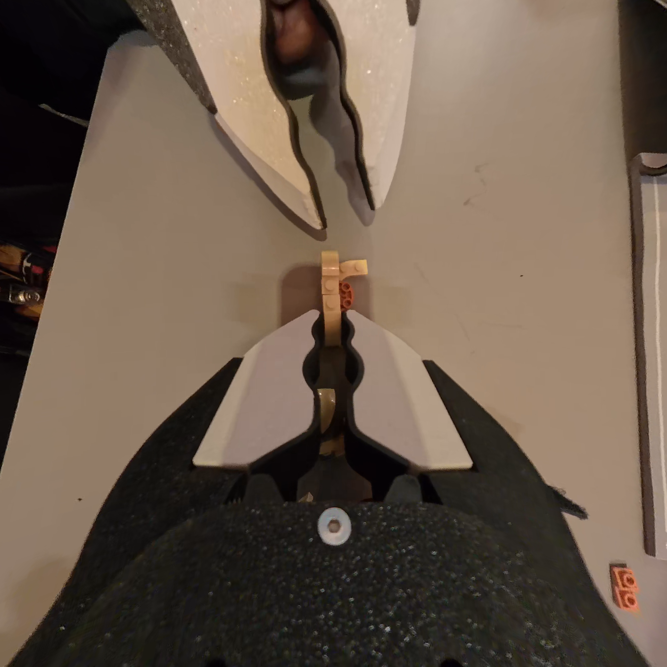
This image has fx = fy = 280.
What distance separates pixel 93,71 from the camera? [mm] 175 millimetres
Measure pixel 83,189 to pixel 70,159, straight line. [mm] 26 millimetres
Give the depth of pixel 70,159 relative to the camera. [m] 0.168 metres
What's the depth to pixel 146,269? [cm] 15.6 centimetres
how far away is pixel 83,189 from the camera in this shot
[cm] 16.2 centimetres
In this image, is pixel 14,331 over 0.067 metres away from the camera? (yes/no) yes
